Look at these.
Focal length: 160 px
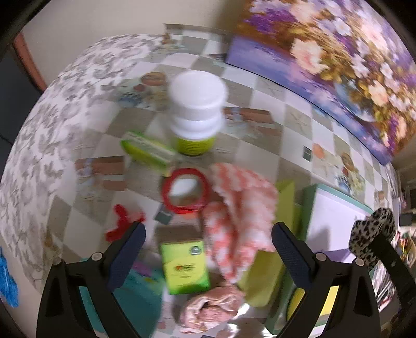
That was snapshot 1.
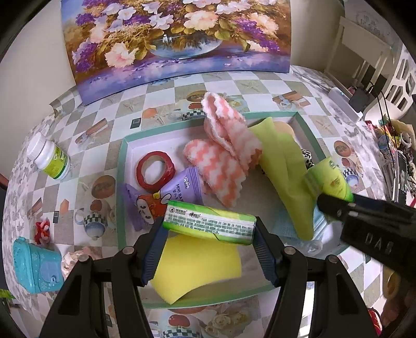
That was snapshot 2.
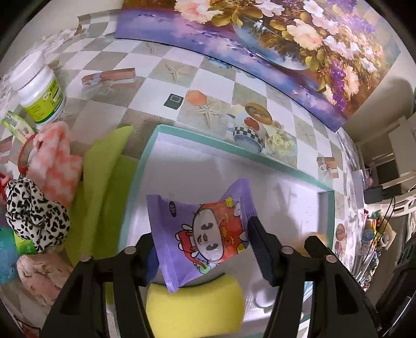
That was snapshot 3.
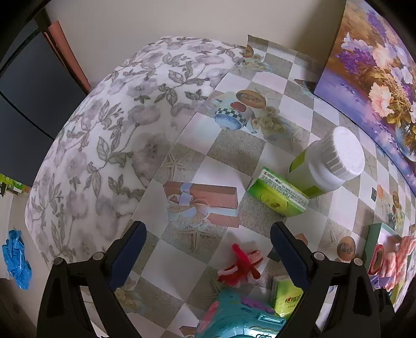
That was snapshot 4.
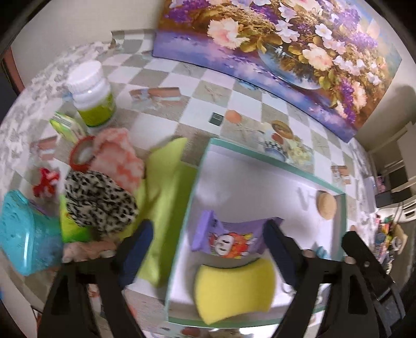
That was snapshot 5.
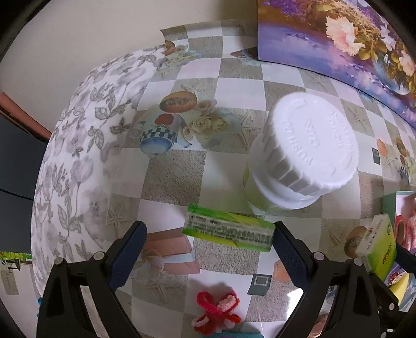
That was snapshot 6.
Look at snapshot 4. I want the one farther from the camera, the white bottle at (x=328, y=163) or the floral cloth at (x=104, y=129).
floral cloth
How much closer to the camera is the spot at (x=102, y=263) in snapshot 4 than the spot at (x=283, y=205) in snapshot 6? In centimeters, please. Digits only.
2.5
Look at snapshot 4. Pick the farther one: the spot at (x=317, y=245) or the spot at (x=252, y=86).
spot at (x=252, y=86)
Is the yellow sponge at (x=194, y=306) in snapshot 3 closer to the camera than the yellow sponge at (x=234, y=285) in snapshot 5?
Yes
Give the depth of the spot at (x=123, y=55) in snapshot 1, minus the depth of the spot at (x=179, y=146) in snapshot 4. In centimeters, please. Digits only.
4.2
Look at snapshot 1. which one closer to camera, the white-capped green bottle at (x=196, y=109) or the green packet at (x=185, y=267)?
white-capped green bottle
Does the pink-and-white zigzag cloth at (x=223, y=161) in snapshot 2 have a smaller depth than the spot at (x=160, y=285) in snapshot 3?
No
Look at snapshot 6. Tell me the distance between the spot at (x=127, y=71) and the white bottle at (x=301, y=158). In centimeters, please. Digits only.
35.2
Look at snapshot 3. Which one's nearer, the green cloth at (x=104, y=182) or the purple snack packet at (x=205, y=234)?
purple snack packet
